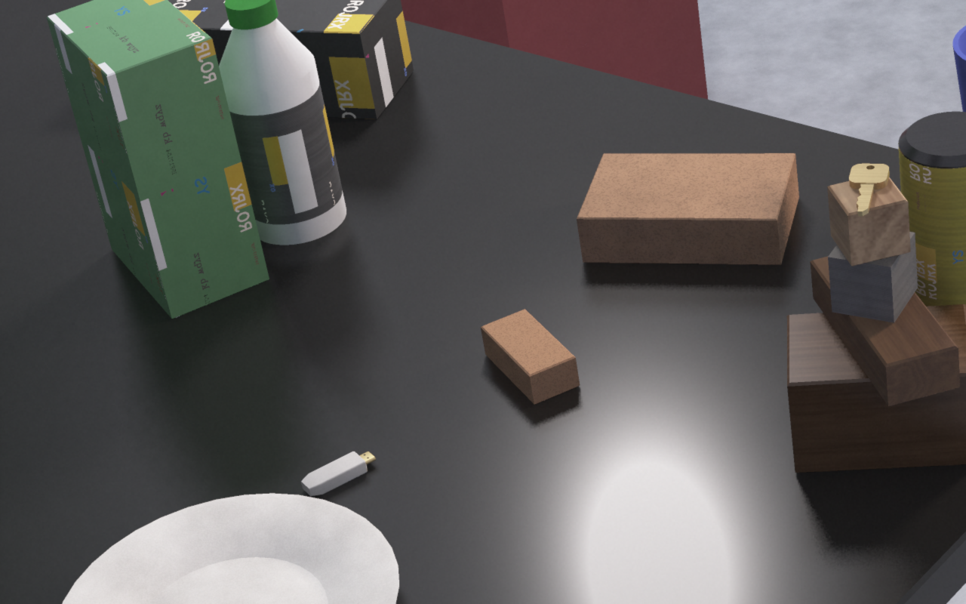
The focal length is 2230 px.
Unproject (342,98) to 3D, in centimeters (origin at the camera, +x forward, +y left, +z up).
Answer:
(151.6, 9.6, 13.8)

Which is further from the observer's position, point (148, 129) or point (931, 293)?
point (148, 129)

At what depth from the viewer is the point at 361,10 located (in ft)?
4.948

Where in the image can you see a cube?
(873,285)

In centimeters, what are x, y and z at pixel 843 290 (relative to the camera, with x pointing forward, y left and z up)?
(108.8, -17.6, 0.6)

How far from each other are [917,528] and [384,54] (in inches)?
23.25

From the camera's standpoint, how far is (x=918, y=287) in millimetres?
1155

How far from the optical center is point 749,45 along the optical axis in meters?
3.456

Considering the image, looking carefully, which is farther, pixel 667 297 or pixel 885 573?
pixel 667 297

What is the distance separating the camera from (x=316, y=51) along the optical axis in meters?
1.501

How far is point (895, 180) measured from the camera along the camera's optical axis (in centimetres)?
135.1

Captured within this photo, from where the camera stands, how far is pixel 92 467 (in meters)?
1.224

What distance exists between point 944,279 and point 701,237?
0.189 metres

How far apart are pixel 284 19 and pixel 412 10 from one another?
4.577 feet

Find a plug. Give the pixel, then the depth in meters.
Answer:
(336,473), 1.174 meters

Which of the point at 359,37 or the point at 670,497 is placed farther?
the point at 359,37

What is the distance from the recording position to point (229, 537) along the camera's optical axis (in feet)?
3.735

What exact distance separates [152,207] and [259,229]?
111mm

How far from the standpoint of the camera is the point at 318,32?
149.2cm
